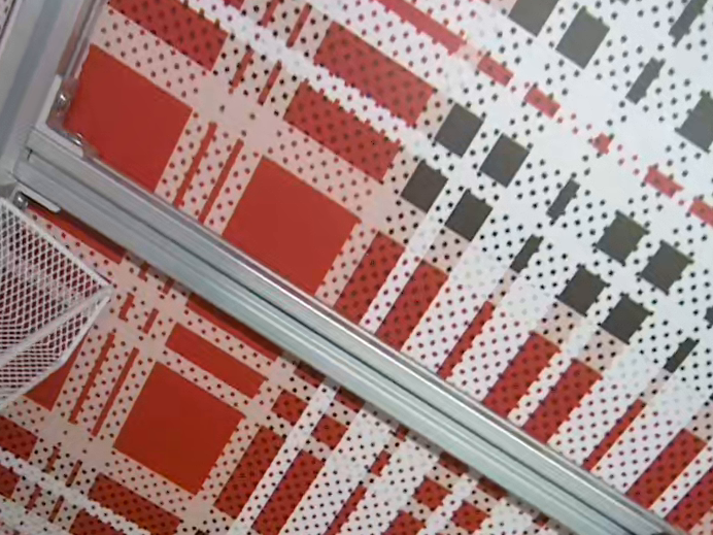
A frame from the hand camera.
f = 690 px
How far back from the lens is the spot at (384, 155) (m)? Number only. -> 0.421
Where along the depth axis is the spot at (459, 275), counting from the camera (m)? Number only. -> 0.435
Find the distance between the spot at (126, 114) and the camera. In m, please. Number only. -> 0.413
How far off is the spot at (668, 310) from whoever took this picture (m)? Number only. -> 0.439
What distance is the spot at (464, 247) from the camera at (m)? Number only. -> 0.432
